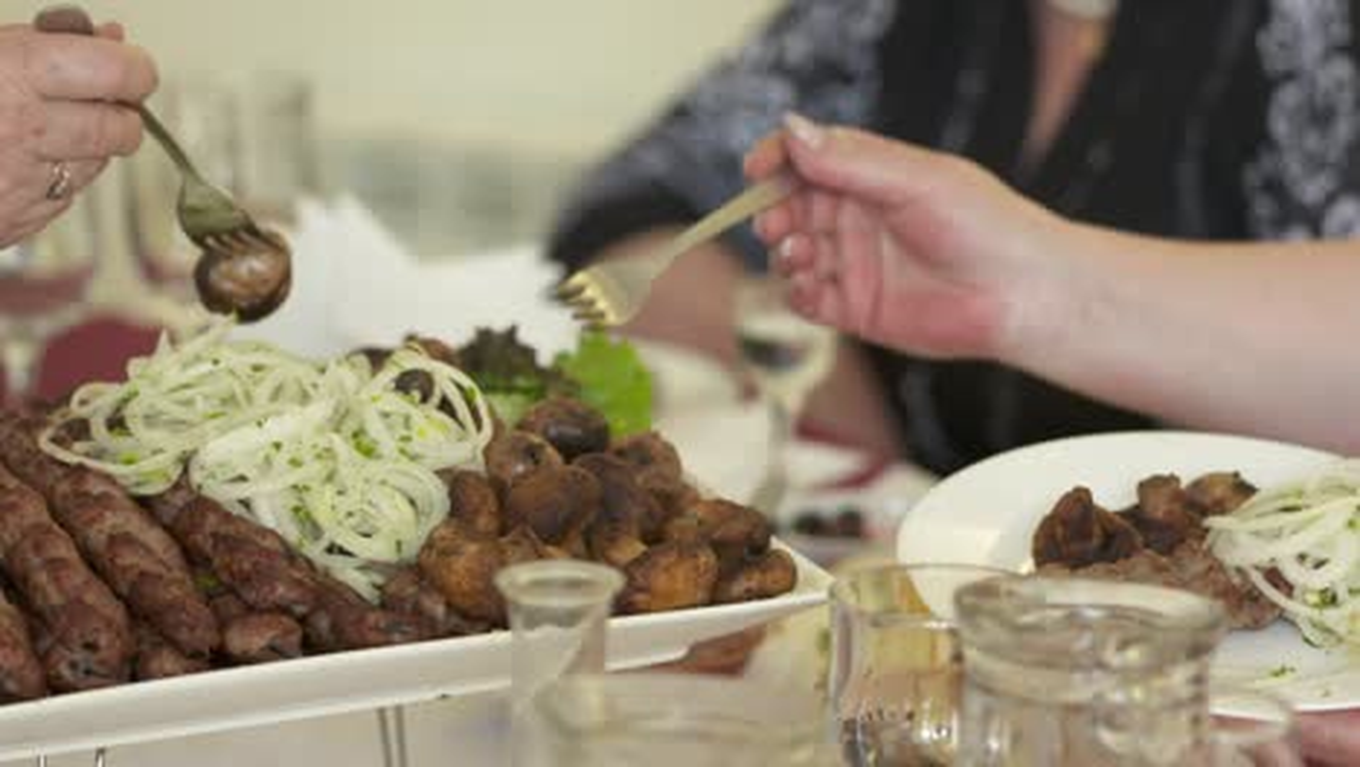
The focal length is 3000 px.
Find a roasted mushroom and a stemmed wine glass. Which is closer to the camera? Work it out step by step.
Roasted mushroom: pixel (669, 579), depth ≈ 145.7 cm
Stemmed wine glass: pixel (780, 370), depth ≈ 211.2 cm
Depths: 145.7 < 211.2
Closer to the camera: roasted mushroom
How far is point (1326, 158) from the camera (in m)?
2.406
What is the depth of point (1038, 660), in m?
1.175
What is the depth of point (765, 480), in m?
2.057
